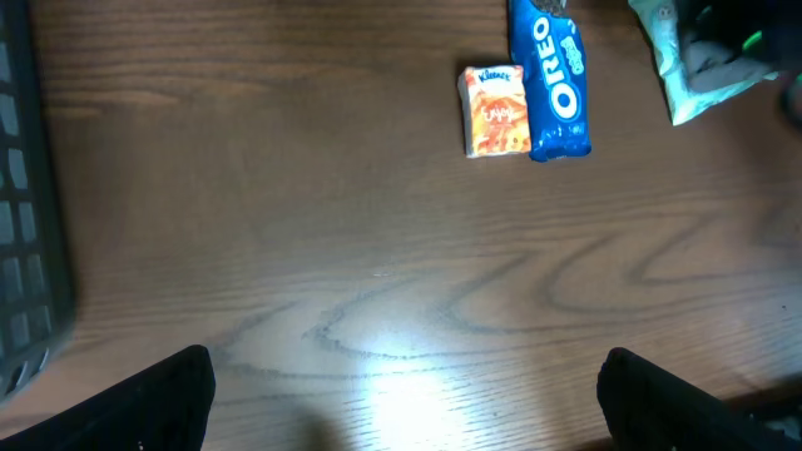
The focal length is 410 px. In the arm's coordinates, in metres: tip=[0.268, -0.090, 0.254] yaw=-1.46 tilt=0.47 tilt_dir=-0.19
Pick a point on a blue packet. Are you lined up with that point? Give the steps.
Blue packet: pixel (546, 45)
Spot straight below the gripper: (356, 260)
Offset right in the image ≈ 0.156 m
Offset up in the image ≈ 0.184 m
Image right, in the arm's axes = (cos(yaw), sin(yaw)) = (cos(-1.46), sin(-1.46)) = (0.111, -0.994)
Image up, in the arm's axes = (-sin(yaw), cos(yaw)) = (0.994, 0.111)
Move = offset right * image right + offset up * image up = 0.156 * (0.111, -0.994) + 0.184 * (0.994, 0.111) = (0.200, -0.135) m
New position = tip + move = (0.268, -0.090) + (0.200, -0.135) = (0.468, -0.225) m
Distance to move = sqrt(0.200^2 + (-0.135)^2) = 0.241 m
Lined up (within 0.02 m)? 0.241 >= 0.02, so no
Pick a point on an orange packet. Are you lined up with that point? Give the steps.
Orange packet: pixel (491, 85)
Spot straight below the gripper: (356, 260)
Offset right in the image ≈ 0.108 m
Offset up in the image ≈ 0.148 m
Image right, in the arm's axes = (cos(yaw), sin(yaw)) = (cos(-1.46), sin(-1.46)) = (0.111, -0.994)
Image up, in the arm's axes = (-sin(yaw), cos(yaw)) = (0.994, 0.111)
Move = offset right * image right + offset up * image up = 0.108 * (0.111, -0.994) + 0.148 * (0.994, 0.111) = (0.159, -0.091) m
New position = tip + move = (0.268, -0.090) + (0.159, -0.091) = (0.427, -0.181) m
Distance to move = sqrt(0.159^2 + (-0.091)^2) = 0.183 m
Lined up (within 0.02 m)? 0.183 >= 0.02, so no
